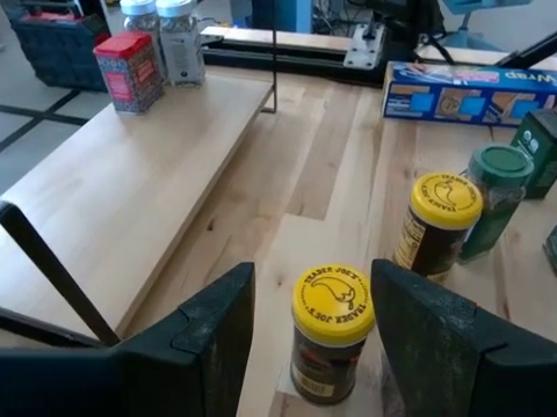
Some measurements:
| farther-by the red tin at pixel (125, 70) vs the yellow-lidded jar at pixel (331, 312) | 229 mm |
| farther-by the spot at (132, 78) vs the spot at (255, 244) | 65 mm |
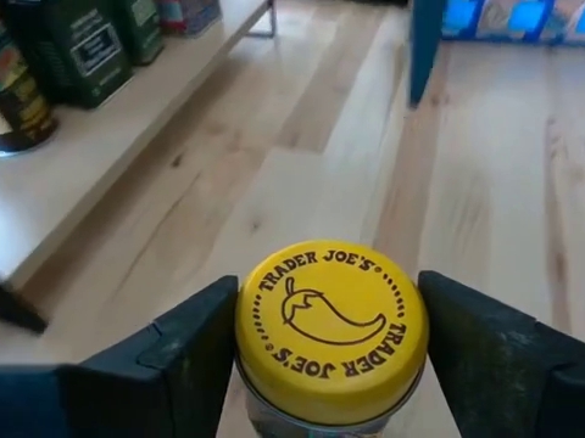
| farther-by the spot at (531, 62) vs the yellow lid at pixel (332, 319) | 327 mm |
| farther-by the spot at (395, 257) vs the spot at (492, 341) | 186 mm |
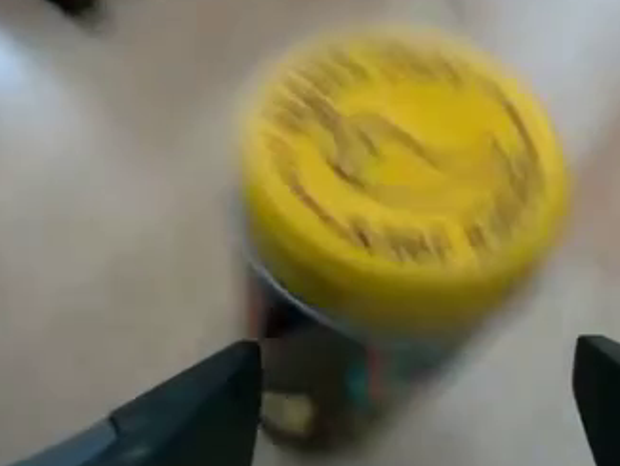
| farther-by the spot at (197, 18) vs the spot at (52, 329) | 62 mm |
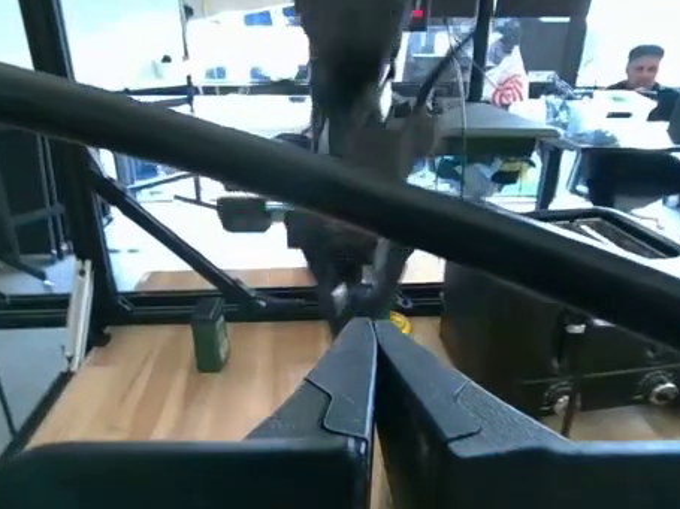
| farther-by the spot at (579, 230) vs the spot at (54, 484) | 599 mm |
